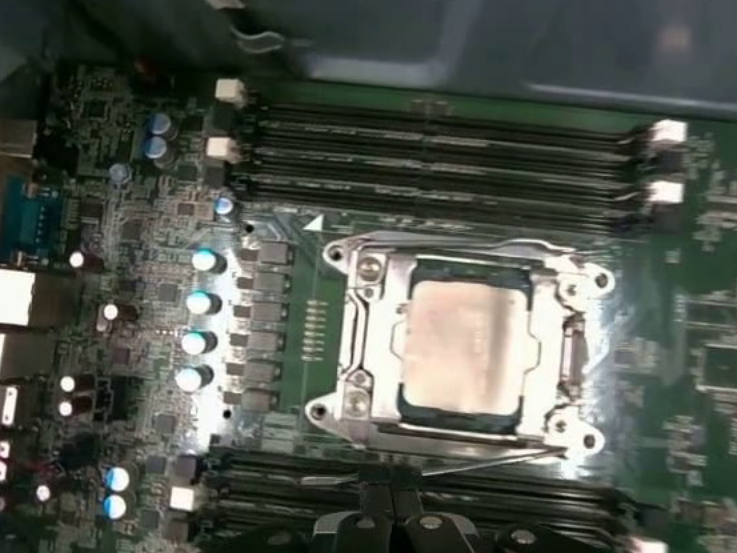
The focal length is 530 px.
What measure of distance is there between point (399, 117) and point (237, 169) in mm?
61

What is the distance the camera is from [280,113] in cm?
19.2

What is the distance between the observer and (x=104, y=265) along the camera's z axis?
191 millimetres

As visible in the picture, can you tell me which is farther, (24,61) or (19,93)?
(19,93)

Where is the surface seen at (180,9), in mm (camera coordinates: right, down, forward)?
(-57, -81, 160)

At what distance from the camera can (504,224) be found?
191 mm

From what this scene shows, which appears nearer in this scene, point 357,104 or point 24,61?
point 24,61

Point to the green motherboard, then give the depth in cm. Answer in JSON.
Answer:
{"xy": [719, 305], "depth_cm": 19.0}

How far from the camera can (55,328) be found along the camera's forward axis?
0.185 metres

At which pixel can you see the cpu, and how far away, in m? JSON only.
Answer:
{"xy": [465, 351], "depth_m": 0.180}

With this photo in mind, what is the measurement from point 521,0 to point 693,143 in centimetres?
9.7

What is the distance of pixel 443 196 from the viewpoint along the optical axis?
0.192 metres

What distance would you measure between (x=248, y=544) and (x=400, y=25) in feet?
0.492

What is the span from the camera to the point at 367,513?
0.119 metres

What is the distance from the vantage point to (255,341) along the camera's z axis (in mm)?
182

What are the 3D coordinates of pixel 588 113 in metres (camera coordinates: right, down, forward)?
(0.080, -0.059, 0.194)

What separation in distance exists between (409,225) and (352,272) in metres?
0.027

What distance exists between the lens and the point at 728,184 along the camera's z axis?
19.4cm
